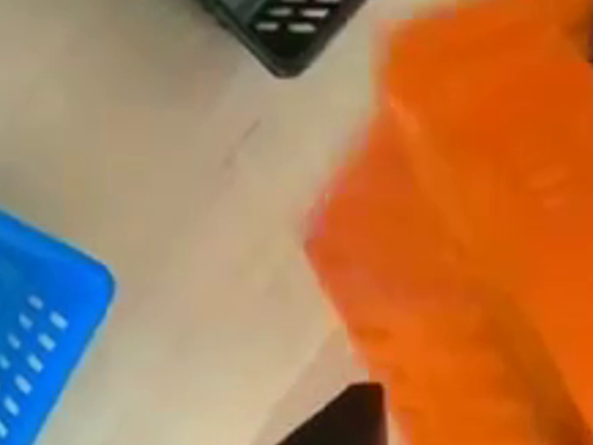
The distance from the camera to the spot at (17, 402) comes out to 0.270 m.
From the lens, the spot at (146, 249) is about 0.322 m away.
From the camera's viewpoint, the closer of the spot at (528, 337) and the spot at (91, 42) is the spot at (528, 337).
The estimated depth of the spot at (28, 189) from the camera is 0.306 m.
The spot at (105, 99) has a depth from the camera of 0.313 m.
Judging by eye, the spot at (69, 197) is 0.311 m from the camera.
